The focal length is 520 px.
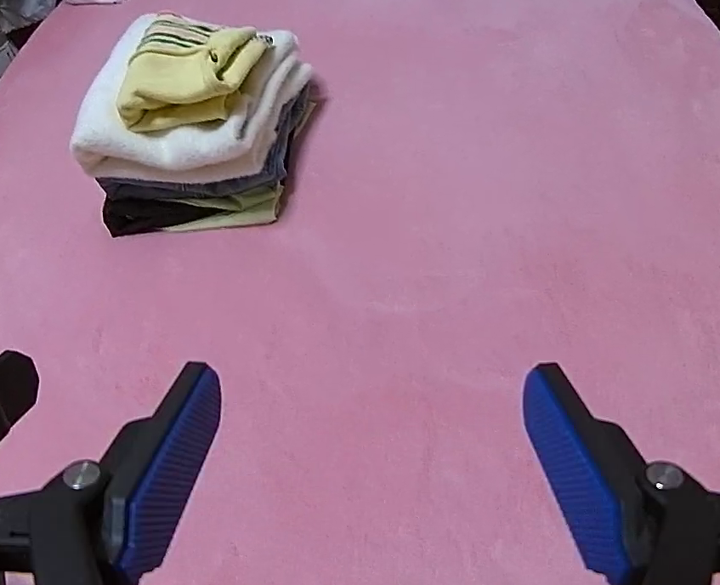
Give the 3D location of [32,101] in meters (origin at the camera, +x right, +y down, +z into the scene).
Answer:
(-0.770, -0.419, 0.983)

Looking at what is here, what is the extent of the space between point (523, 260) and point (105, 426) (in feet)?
1.606

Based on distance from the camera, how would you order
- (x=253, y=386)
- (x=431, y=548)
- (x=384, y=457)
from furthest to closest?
(x=253, y=386) > (x=384, y=457) > (x=431, y=548)

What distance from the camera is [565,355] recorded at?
469mm

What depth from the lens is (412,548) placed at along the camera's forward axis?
40.1 centimetres

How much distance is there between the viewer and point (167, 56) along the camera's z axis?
570mm

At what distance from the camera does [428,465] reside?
441 mm

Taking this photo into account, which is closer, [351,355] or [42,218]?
[351,355]

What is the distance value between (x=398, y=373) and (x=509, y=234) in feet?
0.658

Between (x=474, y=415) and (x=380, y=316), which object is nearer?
(x=474, y=415)

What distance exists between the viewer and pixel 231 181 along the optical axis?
625 millimetres

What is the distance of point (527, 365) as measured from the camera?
0.473 meters

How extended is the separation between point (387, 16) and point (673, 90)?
1.716ft

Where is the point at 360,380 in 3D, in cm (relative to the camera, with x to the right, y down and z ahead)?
(0.1, 8.5, 50.0)

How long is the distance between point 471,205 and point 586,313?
0.616 feet

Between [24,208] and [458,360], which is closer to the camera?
[458,360]

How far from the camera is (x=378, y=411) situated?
1.571ft

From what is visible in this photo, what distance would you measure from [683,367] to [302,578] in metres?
0.398

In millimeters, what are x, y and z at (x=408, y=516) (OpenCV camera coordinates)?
(40, 193, 417)

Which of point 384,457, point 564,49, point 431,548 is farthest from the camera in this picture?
point 564,49

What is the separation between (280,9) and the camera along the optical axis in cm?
94.9

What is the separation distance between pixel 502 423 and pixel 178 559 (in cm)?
32.6

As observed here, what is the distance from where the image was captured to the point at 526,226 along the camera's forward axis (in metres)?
0.561
